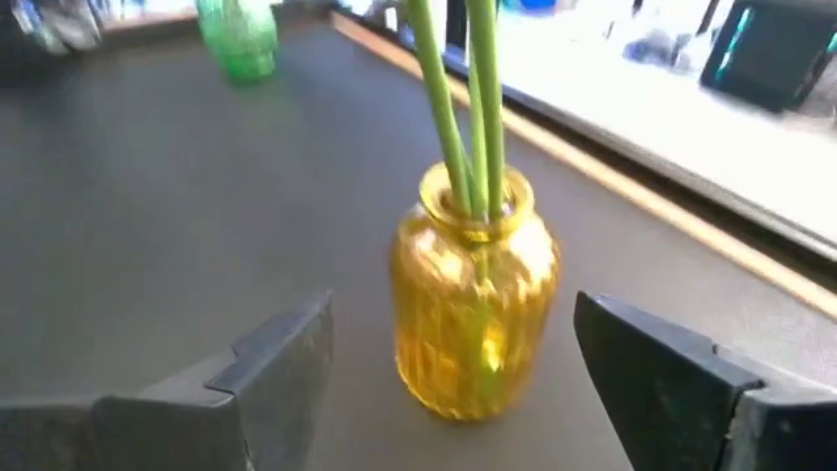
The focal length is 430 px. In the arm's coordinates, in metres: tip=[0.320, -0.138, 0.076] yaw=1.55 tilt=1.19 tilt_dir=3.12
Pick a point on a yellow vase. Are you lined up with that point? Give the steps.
Yellow vase: at (475, 270)
Going straight down, the gripper lands at: (453, 446)
Error right in the image ≈ 0.004 m
Error up in the image ≈ 0.020 m
Image right, in the arm's axes = (cos(yaw), sin(yaw)) = (cos(1.55), sin(1.55)) = (0.021, 1.000)
Image up, in the arm's axes = (-sin(yaw), cos(yaw)) = (-1.000, 0.021)
Move = error right × image right + error up × image up = 0.004 × (0.021, 1.000) + 0.020 × (-1.000, 0.021) = (-0.020, 0.004) m
Goal = tip + move = (0.320, -0.138) + (-0.020, 0.004) = (0.300, -0.134) m
Distance to move = √((-0.020)² + 0.004²) = 0.02040 m
Lined up (within 0.02 m)? 0.02040 ≥ 0.02, so no
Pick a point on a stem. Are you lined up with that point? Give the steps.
Stem: at (434, 64)
Going straight down, the gripper lands at: (453, 446)
Error right in the image ≈ -0.009 m
Error up in the image ≈ 0.032 m
Image right, in the arm's axes = (cos(yaw), sin(yaw)) = (cos(1.55), sin(1.55)) = (0.021, 1.000)
Image up, in the arm's axes = (-sin(yaw), cos(yaw)) = (-1.000, 0.021)
Move = error right × image right + error up × image up = -0.009 × (0.021, 1.000) + 0.032 × (-1.000, 0.021) = (-0.032, -0.008) m
Goal = tip + move = (0.320, -0.138) + (-0.032, -0.008) = (0.288, -0.146) m
Distance to move = √((-0.032)² + (-0.008)²) = 0.033 m
Lined up (within 0.02 m)? 0.033 ≥ 0.02, so no
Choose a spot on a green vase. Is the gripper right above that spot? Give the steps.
Green vase: at (237, 21)
Going straight down, the gripper lands at: (453, 446)
Error right in the image ≈ -0.194 m
Error up in the image ≈ 0.370 m
Image right, in the arm's axes = (cos(yaw), sin(yaw)) = (cos(1.55), sin(1.55)) = (0.021, 1.000)
Image up, in the arm's axes = (-sin(yaw), cos(yaw)) = (-1.000, 0.021)
Move = error right × image right + error up × image up = -0.194 × (0.021, 1.000) + 0.370 × (-1.000, 0.021) = (-0.374, -0.186) m
Goal = tip + move = (0.320, -0.138) + (-0.374, -0.186) = (-0.054, -0.324) m
Distance to move = √((-0.374)² + (-0.186)²) = 0.418 m
Lined up (within 0.02 m)? 0.418 ≥ 0.02, so no
